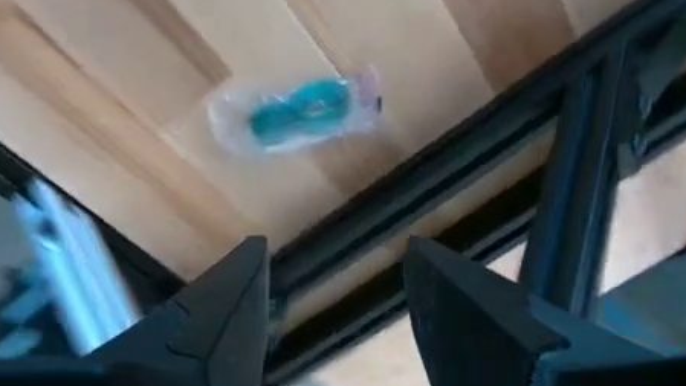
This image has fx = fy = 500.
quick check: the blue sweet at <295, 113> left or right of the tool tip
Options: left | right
left
